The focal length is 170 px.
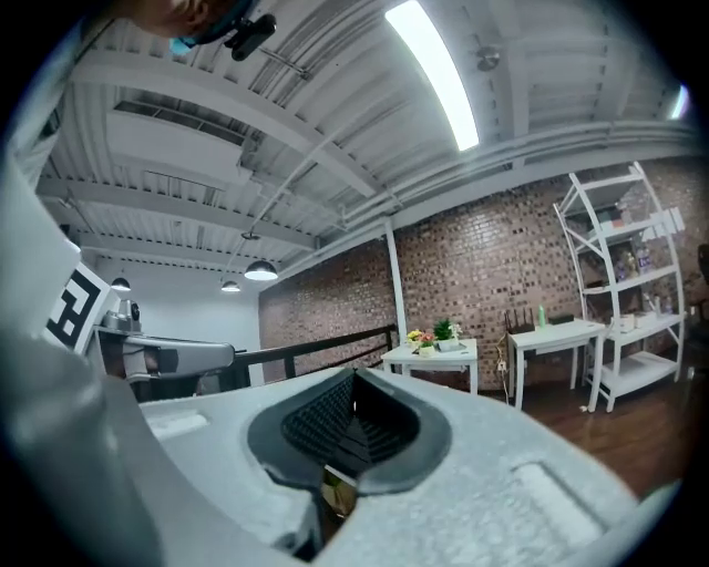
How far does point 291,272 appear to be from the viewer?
168.42 inches

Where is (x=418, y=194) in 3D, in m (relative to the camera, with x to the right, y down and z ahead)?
(0.776, -1.184, 1.907)

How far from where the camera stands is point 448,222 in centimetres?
194.6

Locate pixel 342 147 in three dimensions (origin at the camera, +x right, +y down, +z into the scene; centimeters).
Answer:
(-16.4, -157.6, 156.8)

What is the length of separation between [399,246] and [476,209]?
3.790 ft

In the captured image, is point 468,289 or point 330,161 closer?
point 330,161

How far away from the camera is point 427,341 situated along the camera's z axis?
124.2 centimetres

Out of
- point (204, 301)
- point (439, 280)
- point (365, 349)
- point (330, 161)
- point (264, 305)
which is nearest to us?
point (330, 161)

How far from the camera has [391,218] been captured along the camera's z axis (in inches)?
97.60

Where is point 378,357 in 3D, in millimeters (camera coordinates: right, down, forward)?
(321, 1080, 2445)

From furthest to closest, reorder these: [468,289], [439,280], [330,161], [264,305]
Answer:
[264,305] > [439,280] > [468,289] > [330,161]

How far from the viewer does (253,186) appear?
1.871 meters

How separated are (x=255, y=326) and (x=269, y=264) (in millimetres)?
4098

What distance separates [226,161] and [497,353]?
3445mm

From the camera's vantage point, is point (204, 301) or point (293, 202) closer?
point (293, 202)

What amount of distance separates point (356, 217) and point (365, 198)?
347 millimetres

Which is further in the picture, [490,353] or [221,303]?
[221,303]

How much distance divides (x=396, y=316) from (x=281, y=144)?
2565mm

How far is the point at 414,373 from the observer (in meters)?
2.048

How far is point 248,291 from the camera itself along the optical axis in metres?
5.285

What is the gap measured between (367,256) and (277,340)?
12.383 ft

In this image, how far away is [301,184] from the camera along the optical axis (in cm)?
203.7

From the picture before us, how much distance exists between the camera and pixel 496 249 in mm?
1565
